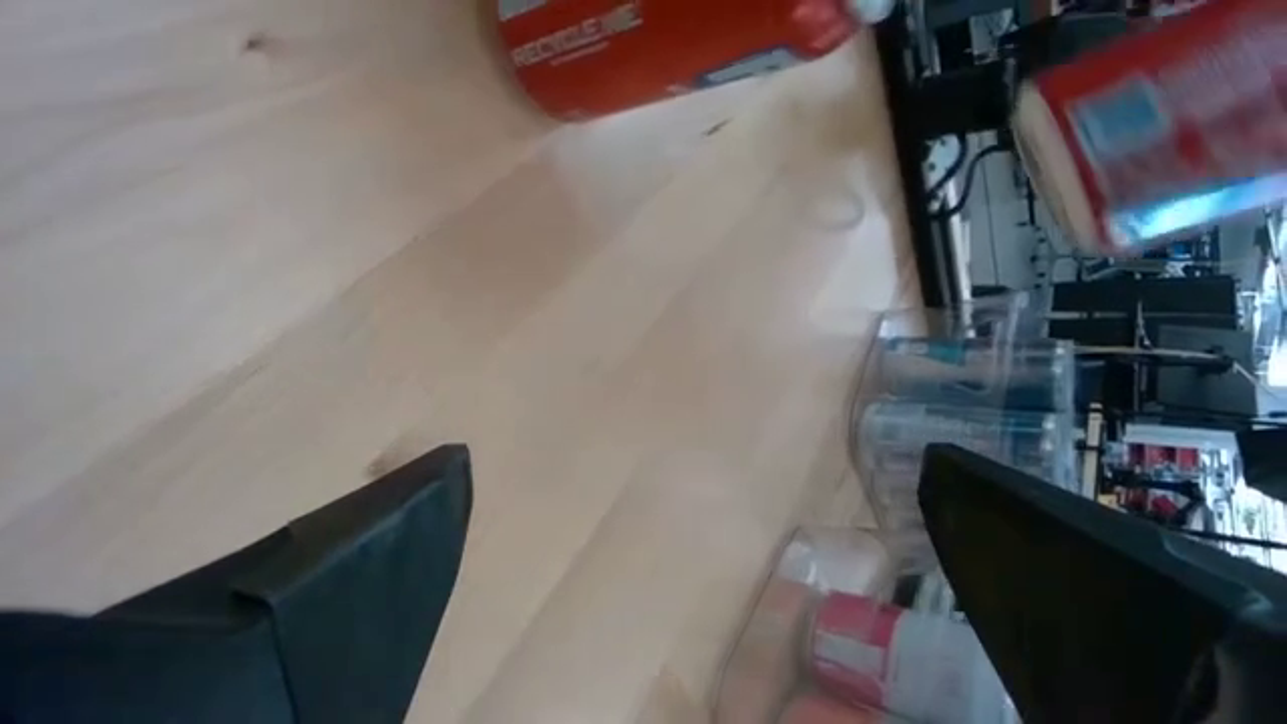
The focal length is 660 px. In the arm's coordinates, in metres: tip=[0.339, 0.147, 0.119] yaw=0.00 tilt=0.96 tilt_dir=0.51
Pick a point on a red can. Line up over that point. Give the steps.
Red can: at (610, 57)
Spot straight below the gripper: (330, 440)
Gap right in the image ≈ 0.059 m
Gap up in the image ≈ 0.121 m
Image right, in the arm's axes = (cos(yaw), sin(yaw)) = (cos(0.00), sin(0.00)) = (1.000, 0.000)
Image up, in the arm's axes = (-sin(yaw), cos(yaw)) = (0.000, 1.000)
Move = gap right · image right + gap up · image up = 0.059 · (1.000, 0.000) + 0.121 · (0.000, 1.000) = (0.059, 0.121) m
Target = tip + move = (0.339, 0.147) + (0.059, 0.121) = (0.398, 0.268) m
Length of the move = √(0.059² + 0.121²) = 0.135 m
Lined up before the move (within 0.02 m)? 0.135 ≥ 0.02, so no
